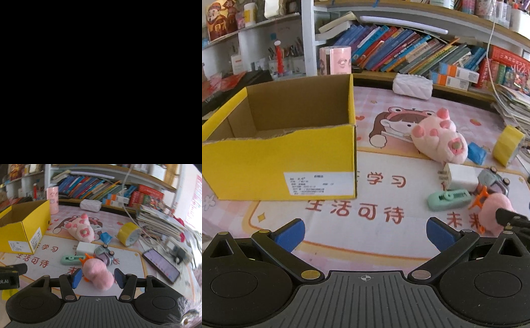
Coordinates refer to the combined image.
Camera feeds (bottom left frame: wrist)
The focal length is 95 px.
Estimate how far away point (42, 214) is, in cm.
28.7
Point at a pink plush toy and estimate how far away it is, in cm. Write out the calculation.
Pixel: (97, 275)
Endpoints: (88, 279), (104, 263)
Size in the image = sqrt((104 - 88)**2 + (279 - 263)**2) = 23 px
Physical size ~ 4.9 cm
Distance from the camera = focal length * physical size / size in the image = 95 * 4.9 / 23 = 20.2 cm
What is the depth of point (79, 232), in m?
0.276
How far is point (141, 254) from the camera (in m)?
0.314
